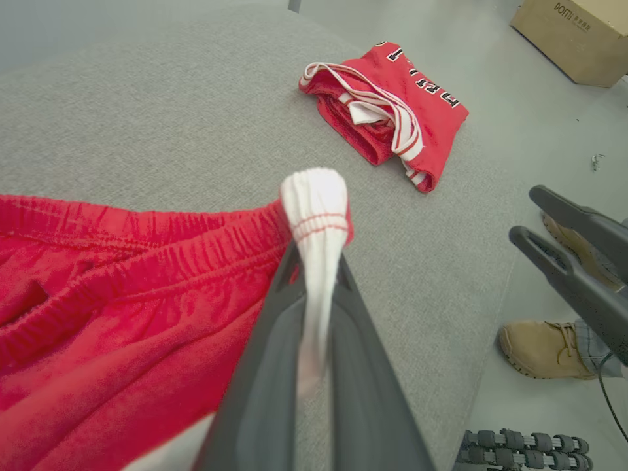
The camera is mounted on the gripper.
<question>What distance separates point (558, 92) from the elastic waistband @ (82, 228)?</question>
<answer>200.9 cm</answer>
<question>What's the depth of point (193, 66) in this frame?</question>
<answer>31.7 cm</answer>
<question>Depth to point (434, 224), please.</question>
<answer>30.5 cm</answer>
